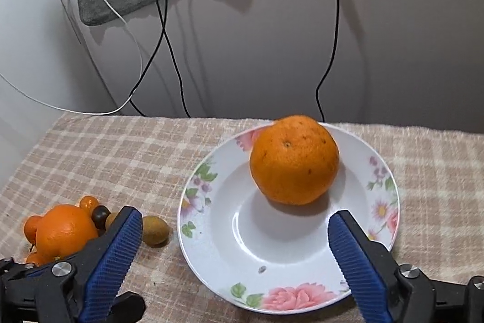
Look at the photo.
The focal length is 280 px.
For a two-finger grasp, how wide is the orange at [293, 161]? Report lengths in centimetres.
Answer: 7.1 centimetres
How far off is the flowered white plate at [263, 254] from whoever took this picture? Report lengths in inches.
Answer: 8.2 inches
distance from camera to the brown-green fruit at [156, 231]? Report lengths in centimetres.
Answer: 23.1 centimetres
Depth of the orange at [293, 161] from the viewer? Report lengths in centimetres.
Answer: 20.3 centimetres
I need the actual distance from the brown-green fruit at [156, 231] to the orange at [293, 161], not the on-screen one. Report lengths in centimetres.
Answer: 13.2 centimetres
